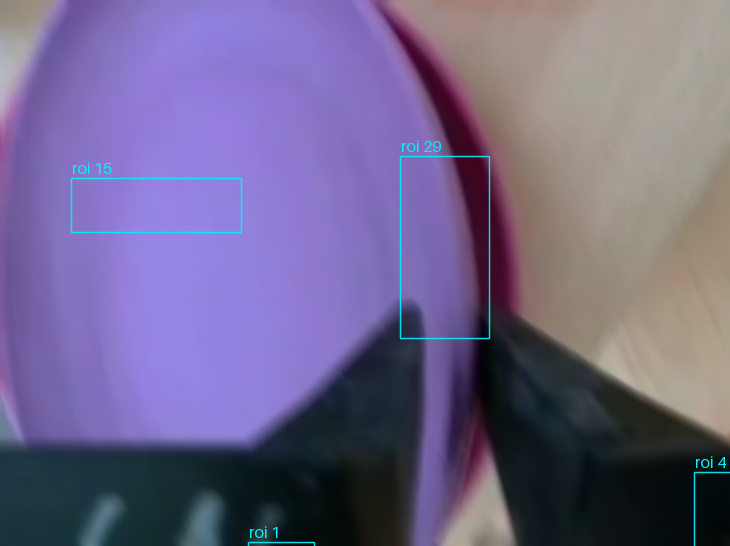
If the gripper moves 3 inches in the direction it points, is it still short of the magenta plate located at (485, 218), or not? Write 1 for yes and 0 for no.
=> 0
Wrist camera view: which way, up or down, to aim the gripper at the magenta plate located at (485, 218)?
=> up
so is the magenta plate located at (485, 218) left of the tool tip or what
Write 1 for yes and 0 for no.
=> 0
